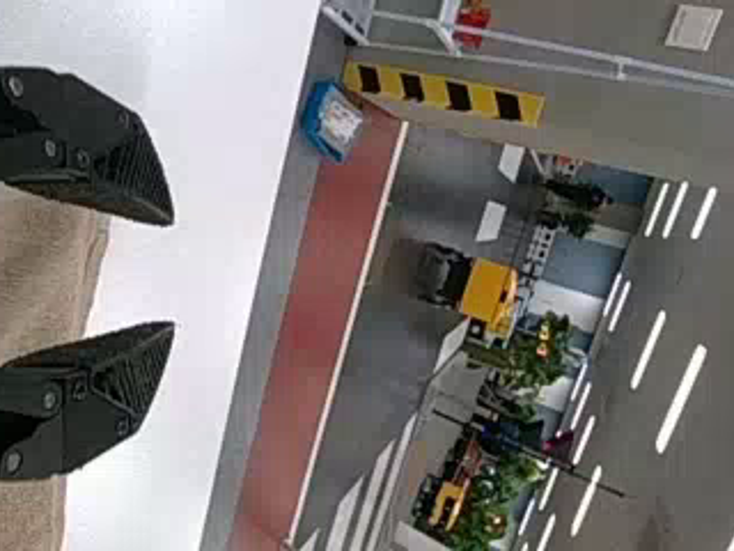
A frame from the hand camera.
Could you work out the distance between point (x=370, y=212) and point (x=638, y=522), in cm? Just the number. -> 493.2
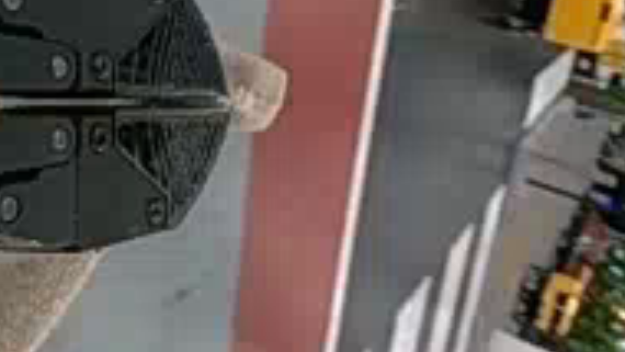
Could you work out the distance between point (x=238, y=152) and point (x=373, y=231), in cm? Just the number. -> 154.8
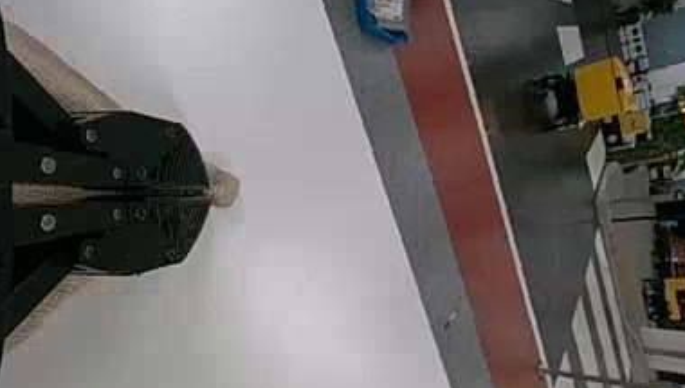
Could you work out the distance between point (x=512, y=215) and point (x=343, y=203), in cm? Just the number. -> 295.8
